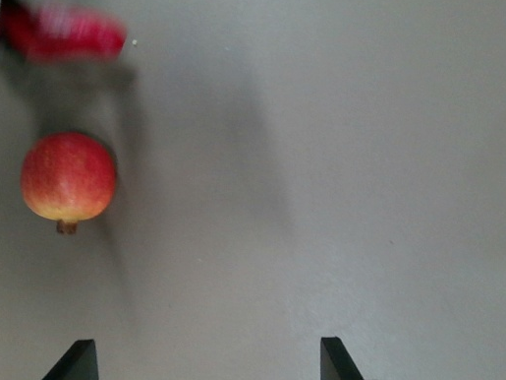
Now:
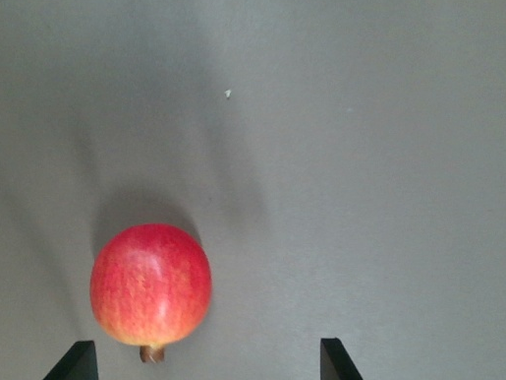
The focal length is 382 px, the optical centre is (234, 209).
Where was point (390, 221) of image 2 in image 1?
[261, 134]
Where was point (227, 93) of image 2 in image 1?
[133, 41]
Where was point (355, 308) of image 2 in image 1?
[235, 206]
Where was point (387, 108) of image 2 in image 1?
[255, 46]
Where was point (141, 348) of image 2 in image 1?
[58, 222]
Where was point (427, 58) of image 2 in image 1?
[286, 5]
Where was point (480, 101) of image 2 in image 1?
[331, 35]
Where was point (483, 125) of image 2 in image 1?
[334, 54]
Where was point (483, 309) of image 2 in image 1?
[343, 205]
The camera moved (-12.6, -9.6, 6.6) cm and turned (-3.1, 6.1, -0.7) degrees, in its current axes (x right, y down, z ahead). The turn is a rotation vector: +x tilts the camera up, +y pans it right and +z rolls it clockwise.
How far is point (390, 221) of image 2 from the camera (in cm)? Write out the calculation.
Match in image 1: (261, 134)
Lens distortion: small
Without the rotation = (261, 134) rotated by (3.1, -6.1, 0.7) degrees = (221, 113)
Shift in x = 221 - 390 = -169 px
Pixels from centre = 221 - 234 = -13 px
Depth = (focal length * move right - pixels from centre * move ahead) / shift = (382 * (-12.6) - (-13) * 6.6) / (-169) = (-4813.2 - (-85.8)) / (-169) = -4727.4 / (-169) = 28.0 cm
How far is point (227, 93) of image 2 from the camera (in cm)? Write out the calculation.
Match in image 1: (133, 41)
Lens distortion: small
Without the rotation = (133, 41) rotated by (3.1, -6.1, 0.7) degrees = (87, 8)
Shift in x = 87 - 227 = -140 px
Pixels from centre = 87 - 234 = -147 px
Depth = (focal length * move right - pixels from centre * move ahead) / shift = (382 * (-12.6) - (-147) * 6.6) / (-140) = (-4813.2 - (-970.2)) / (-140) = -3843 / (-140) = 27.4 cm
